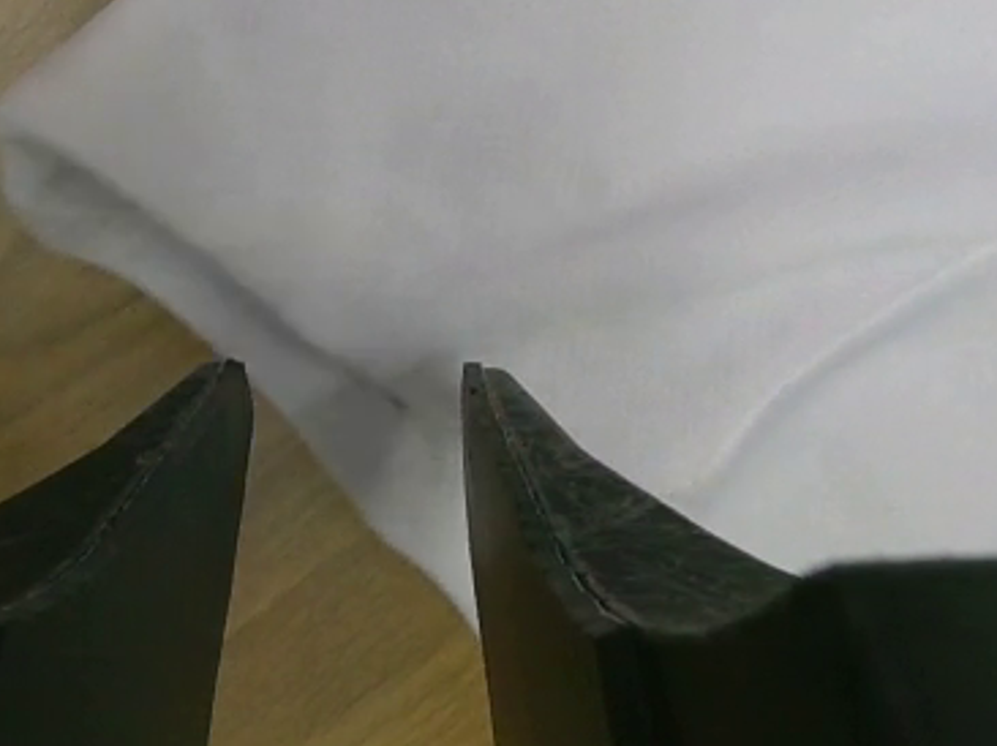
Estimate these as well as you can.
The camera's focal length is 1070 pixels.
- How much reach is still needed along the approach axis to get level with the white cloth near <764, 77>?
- Roughly 3.9 cm
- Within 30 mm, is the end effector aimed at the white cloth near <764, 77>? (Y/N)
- N
